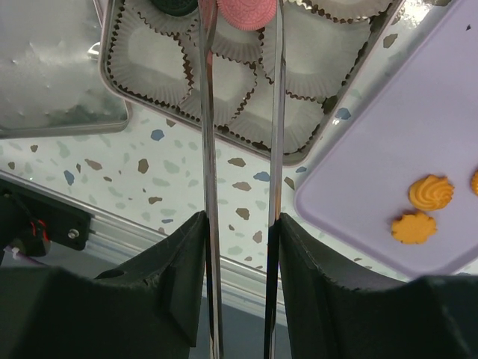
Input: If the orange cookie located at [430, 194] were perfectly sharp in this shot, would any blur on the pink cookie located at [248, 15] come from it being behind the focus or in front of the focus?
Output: In front of the focus.
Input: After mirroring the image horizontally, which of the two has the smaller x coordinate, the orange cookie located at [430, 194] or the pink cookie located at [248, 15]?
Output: The orange cookie.
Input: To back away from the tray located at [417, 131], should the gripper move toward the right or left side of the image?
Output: Left.
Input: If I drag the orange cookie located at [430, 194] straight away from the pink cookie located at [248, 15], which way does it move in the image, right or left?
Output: Right.
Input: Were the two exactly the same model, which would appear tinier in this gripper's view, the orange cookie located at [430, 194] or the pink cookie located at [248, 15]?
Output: The orange cookie.
